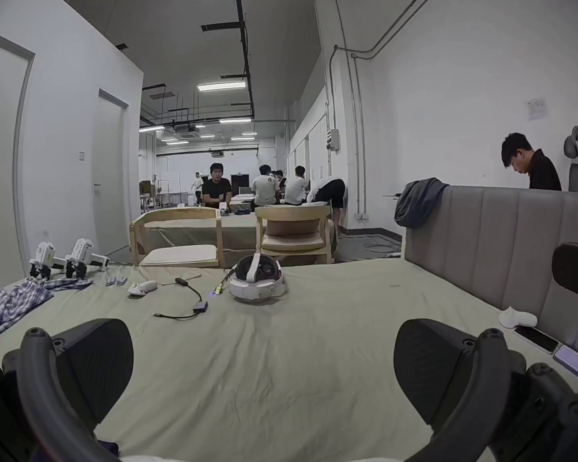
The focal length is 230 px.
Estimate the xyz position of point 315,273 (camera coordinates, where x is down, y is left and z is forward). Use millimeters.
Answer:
(187, -115, 997)

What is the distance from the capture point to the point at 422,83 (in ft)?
7.393

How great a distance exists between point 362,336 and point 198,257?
103.9cm

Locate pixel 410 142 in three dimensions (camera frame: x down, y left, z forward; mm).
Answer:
(-1184, -1724, 2803)

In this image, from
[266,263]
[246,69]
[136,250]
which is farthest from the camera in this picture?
[246,69]

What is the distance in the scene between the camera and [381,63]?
3.007 meters

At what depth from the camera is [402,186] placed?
3.165m

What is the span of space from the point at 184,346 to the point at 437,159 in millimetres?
2956

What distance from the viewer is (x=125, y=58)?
2.297 meters

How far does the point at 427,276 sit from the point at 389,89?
337.9 centimetres

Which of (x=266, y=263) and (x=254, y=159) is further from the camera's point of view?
(x=254, y=159)

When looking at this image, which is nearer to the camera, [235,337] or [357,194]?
[235,337]

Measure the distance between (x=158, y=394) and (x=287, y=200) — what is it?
4.597 m

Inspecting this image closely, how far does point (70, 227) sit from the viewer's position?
1.753 metres

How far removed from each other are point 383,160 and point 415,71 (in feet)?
5.242

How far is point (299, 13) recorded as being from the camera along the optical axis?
12.964 feet

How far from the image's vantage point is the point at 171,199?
6.586 meters

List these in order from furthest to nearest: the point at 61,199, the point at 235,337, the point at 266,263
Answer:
the point at 61,199
the point at 266,263
the point at 235,337

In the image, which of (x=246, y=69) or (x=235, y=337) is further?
(x=246, y=69)

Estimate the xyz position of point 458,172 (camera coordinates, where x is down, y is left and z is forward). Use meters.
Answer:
(-0.575, -1.835, 2.023)

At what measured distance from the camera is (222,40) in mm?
4680

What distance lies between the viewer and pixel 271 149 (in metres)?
7.096

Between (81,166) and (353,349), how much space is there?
10.048 feet
